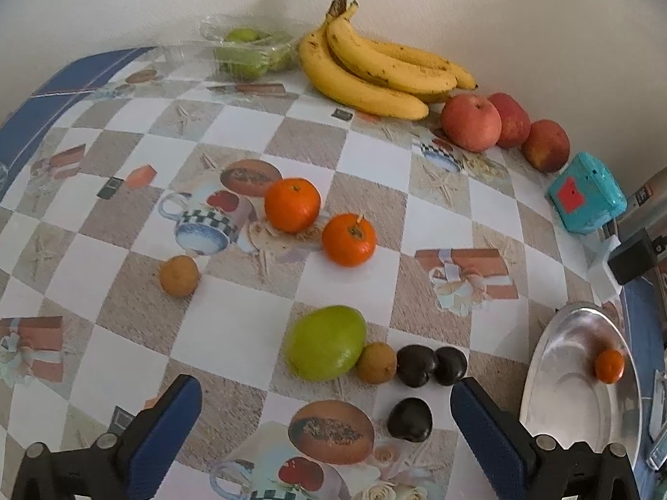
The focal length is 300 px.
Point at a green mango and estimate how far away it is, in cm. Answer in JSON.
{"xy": [325, 342], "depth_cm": 15.6}
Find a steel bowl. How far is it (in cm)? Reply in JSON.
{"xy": [567, 404], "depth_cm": 19.6}
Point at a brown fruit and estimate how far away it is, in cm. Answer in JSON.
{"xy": [178, 276], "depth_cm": 17.0}
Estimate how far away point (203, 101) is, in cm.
26.5
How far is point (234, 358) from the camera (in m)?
0.18
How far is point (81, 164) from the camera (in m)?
0.22
